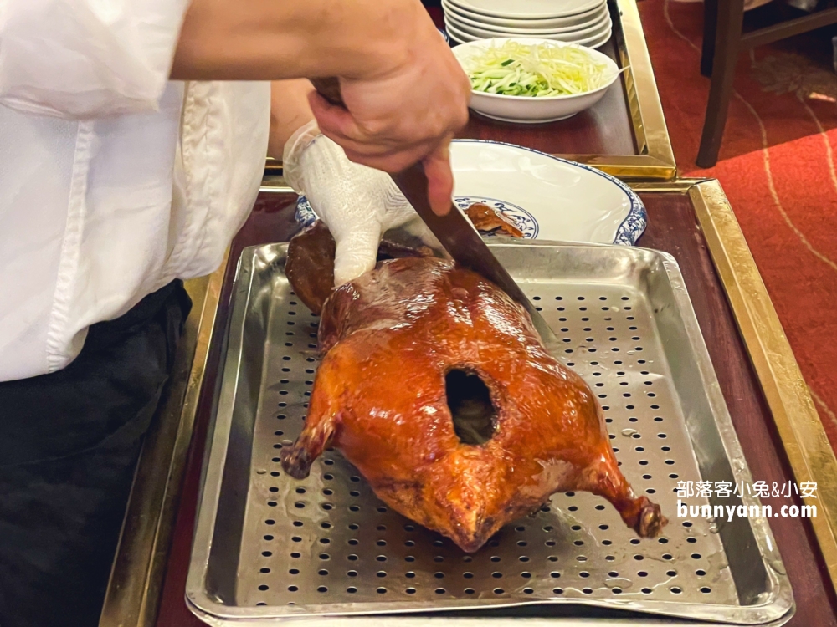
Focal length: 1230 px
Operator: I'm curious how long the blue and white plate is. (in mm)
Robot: 365 millimetres.
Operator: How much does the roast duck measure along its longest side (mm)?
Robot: 323 millimetres.
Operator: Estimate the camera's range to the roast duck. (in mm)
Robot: 887 millimetres.
